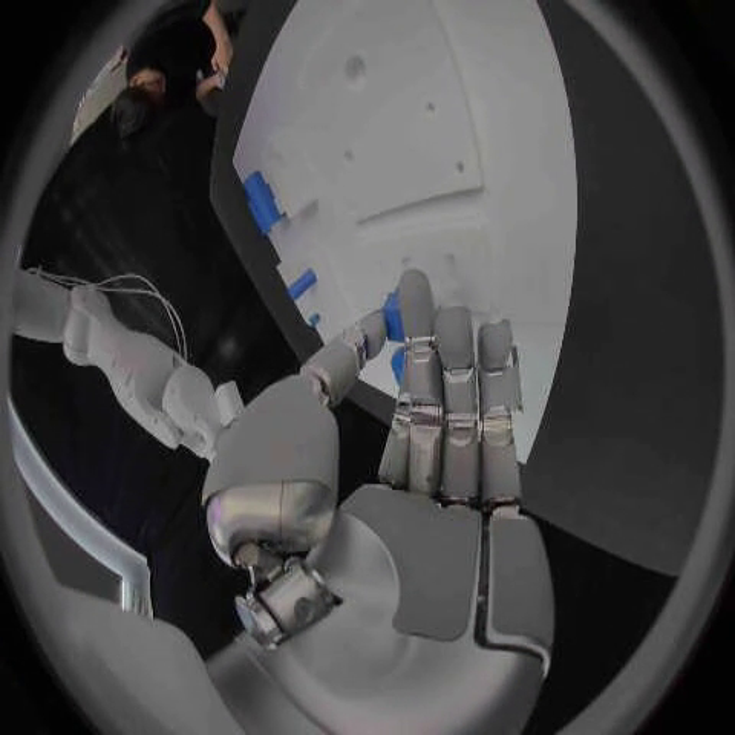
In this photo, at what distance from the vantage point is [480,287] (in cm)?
12.3

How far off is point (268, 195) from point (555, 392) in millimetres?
337

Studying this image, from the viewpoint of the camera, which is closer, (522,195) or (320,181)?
(522,195)

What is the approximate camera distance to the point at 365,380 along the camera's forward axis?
1.294 ft

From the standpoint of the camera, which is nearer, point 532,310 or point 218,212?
point 532,310

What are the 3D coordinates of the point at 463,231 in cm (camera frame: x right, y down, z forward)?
(5.5, -6.5, 10.8)

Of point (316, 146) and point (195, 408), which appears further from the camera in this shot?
point (195, 408)

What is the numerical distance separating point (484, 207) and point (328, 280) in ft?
0.600

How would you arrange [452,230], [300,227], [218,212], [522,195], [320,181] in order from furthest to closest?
1. [218,212]
2. [300,227]
3. [320,181]
4. [452,230]
5. [522,195]

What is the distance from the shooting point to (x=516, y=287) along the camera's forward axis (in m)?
0.111

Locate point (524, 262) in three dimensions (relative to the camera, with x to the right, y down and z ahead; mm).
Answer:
(91, -50, 99)

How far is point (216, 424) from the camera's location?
252mm

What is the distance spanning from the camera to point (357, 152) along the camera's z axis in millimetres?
116

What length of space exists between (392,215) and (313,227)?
0.116 metres

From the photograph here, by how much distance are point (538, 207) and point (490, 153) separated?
34mm

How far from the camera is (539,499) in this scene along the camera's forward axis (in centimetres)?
22.7

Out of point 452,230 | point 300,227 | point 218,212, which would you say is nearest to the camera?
point 452,230

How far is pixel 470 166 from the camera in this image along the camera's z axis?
82mm

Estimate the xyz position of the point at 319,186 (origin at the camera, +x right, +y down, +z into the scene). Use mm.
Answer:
(-50, -139, 167)

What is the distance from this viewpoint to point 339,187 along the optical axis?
15.4 centimetres

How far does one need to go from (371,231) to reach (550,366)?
16.9 centimetres

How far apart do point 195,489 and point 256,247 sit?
1378mm

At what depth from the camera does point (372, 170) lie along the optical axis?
11.9 centimetres
